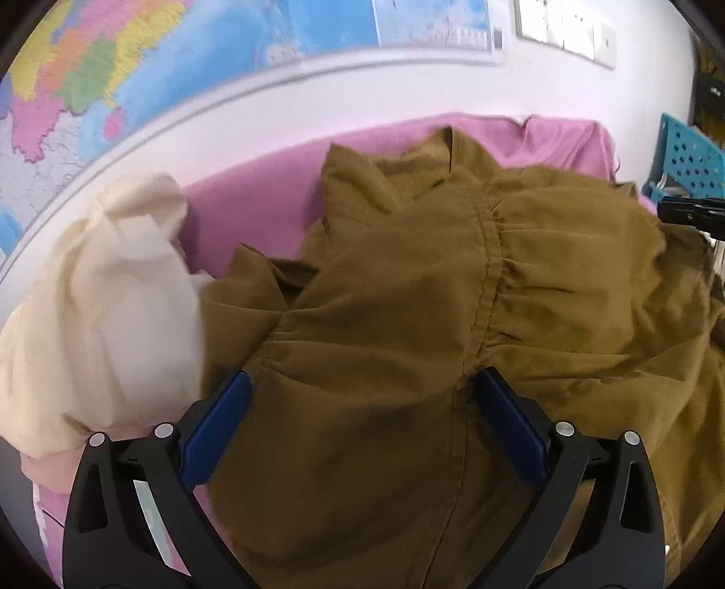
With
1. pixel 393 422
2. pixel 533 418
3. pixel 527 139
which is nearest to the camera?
pixel 533 418

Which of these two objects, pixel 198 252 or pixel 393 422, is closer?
pixel 393 422

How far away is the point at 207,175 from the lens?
22.4 centimetres

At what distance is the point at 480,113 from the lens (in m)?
0.251

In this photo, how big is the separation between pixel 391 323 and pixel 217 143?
0.230m

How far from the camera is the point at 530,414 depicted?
7.0 cm

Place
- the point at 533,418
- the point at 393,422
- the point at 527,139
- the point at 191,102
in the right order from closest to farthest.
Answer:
the point at 533,418 → the point at 393,422 → the point at 191,102 → the point at 527,139

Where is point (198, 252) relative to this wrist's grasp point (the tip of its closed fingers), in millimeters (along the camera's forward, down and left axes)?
(100, -75, 157)

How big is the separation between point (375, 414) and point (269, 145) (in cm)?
24.2

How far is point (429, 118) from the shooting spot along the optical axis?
244 millimetres

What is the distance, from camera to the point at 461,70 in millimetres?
210

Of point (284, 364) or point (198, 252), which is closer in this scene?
point (284, 364)

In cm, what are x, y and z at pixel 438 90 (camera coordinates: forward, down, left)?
(22.4, -21.0, -7.7)

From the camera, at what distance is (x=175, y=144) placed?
0.190 metres

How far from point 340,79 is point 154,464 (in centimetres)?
28.5

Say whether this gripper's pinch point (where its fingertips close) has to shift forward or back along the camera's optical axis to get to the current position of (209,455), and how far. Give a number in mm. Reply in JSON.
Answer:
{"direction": "back", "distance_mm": 62}

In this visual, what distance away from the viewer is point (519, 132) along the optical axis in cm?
25.6

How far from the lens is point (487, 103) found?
24.1 cm

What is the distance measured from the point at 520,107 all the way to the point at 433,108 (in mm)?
129

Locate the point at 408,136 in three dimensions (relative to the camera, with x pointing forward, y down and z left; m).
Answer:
(0.242, -0.156, -0.044)

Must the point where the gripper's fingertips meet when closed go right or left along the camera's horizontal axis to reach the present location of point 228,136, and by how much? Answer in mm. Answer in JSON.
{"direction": "left", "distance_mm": 125}

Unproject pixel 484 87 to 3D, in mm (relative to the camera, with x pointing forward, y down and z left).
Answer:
(226, -231, -135)

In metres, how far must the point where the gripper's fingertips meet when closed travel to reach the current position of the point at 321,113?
0.225

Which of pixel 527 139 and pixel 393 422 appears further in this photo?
pixel 527 139

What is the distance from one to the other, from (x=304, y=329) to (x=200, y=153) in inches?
8.38

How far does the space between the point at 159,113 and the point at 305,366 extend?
0.257 metres

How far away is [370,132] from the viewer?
9.39 inches
